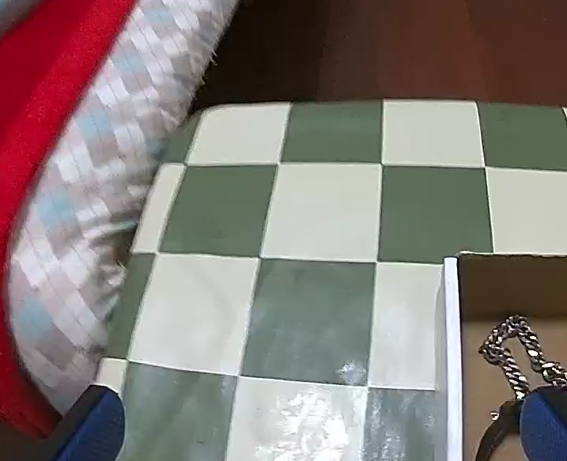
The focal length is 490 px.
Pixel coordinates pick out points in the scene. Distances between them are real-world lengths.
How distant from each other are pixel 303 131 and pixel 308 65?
77.9 centimetres

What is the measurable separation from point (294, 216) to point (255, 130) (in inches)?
3.66

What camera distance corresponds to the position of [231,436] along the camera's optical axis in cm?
25.6

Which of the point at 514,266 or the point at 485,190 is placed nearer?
the point at 514,266

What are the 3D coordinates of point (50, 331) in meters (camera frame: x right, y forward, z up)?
(-0.172, 0.321, -0.072)

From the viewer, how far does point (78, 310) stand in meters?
0.327

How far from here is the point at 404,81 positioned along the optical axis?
1004mm

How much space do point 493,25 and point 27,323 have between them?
3.934ft

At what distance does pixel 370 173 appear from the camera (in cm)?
33.7

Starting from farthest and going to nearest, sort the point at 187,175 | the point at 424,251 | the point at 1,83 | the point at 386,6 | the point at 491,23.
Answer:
1. the point at 386,6
2. the point at 491,23
3. the point at 1,83
4. the point at 187,175
5. the point at 424,251

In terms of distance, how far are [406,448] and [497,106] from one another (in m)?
0.267

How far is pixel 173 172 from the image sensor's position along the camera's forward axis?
372mm

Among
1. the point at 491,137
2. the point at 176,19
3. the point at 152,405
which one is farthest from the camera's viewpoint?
the point at 176,19

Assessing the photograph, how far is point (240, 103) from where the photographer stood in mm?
1050

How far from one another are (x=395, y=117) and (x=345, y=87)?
2.296 ft

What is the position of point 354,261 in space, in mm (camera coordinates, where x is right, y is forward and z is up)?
(45, 302, -19)

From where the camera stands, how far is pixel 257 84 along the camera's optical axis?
1076mm

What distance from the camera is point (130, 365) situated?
29.1cm

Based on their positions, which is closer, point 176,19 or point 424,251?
point 424,251

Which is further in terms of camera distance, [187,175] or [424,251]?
[187,175]

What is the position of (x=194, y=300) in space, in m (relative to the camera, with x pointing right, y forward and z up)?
(-0.057, 0.307, -0.044)

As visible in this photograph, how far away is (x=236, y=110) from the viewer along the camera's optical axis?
398 mm

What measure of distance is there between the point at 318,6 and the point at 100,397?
1303 millimetres
